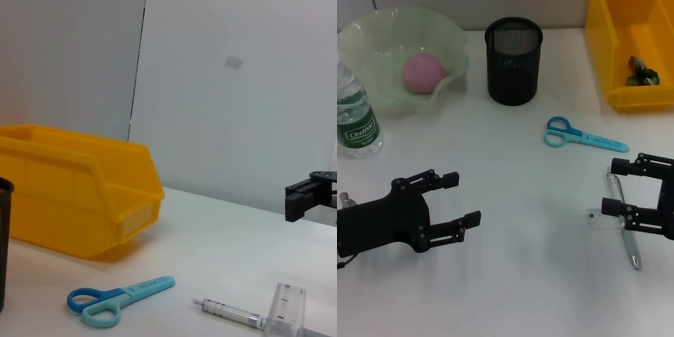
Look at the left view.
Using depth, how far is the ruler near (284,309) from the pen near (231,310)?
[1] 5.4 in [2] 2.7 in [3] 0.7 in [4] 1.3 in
2
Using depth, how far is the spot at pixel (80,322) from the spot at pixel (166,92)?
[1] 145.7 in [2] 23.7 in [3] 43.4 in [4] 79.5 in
2
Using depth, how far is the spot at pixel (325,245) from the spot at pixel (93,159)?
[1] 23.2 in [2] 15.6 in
2
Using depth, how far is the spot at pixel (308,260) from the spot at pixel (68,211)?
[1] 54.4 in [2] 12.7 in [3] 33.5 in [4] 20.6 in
2
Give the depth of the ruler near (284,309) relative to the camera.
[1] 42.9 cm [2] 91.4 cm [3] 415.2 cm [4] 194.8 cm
1
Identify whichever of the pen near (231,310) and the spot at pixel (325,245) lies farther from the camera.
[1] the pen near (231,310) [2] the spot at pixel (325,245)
2
